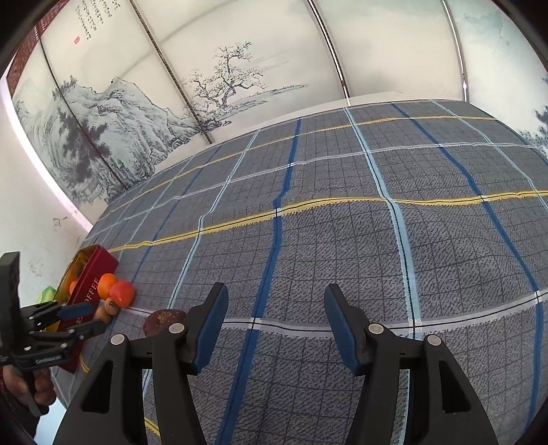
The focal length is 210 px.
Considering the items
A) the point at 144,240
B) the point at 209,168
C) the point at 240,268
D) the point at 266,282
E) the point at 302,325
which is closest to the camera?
the point at 302,325

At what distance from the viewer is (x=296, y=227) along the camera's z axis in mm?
190

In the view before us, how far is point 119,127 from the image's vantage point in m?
0.59

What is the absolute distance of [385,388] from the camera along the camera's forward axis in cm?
4.2

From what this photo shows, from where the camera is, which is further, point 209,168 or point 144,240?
point 209,168

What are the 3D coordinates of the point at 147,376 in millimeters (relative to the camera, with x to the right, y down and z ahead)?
(-115, 130, 130)

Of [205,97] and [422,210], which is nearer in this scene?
[422,210]

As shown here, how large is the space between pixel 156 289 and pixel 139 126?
0.73 metres

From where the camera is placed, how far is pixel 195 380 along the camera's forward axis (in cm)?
11.8

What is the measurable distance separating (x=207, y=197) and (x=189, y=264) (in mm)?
128

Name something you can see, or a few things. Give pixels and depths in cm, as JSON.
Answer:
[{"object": "dark fruit", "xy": [163, 320], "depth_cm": 13.8}]

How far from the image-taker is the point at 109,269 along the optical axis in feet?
0.90

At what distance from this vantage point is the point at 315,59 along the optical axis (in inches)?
17.79

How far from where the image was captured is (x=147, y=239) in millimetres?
300

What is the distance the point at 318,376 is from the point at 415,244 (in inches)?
4.42

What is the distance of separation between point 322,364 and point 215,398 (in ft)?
0.25

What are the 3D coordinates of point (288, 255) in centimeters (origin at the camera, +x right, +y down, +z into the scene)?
(1.1, 1.9, 17.1)

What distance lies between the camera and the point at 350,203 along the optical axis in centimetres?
18.2
